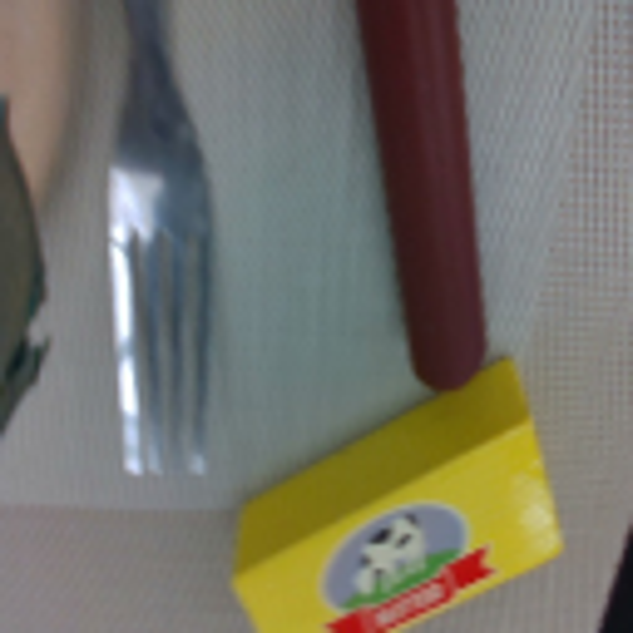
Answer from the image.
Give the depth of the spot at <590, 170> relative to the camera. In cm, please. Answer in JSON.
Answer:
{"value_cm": 14.0}
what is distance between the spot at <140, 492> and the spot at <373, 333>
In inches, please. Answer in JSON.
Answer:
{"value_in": 2.9}
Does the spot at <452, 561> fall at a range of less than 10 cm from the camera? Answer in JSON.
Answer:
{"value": false}
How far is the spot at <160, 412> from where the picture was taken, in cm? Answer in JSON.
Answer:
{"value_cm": 16.3}
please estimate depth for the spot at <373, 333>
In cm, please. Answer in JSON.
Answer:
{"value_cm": 15.6}
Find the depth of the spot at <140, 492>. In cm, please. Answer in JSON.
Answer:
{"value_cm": 17.2}
